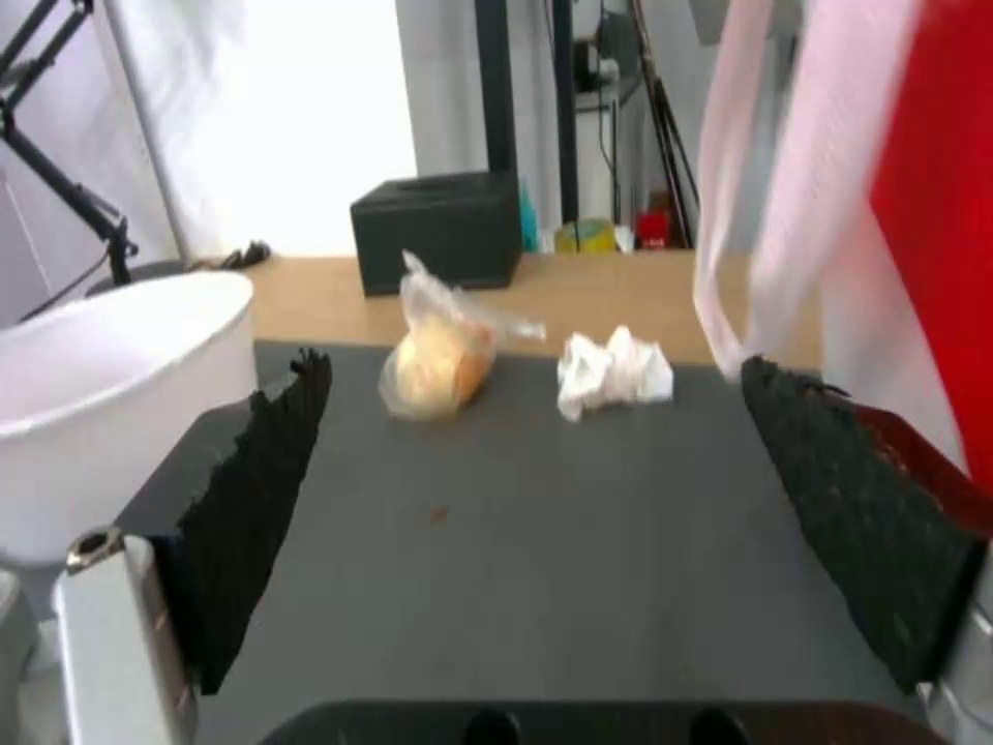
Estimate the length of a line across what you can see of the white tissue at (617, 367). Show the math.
Physical span: about 8.9 cm
Opposite edges: (558, 381), (664, 357)
Span in pixels = sqrt((664 - 558)^2 + (381 - 357)^2) = 109 px
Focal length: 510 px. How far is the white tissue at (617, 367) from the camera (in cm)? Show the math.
Distance from the camera = focal length * physical span / span in pixels = 510 * 8.9 / 109 = 41.6 cm
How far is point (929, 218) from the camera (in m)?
0.126
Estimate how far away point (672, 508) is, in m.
0.321
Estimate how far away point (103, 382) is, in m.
0.461
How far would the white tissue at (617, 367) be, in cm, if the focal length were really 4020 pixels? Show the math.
Distance from the camera = focal length * physical span / span in pixels = 4020 * 8.9 / 109 = 328.2 cm
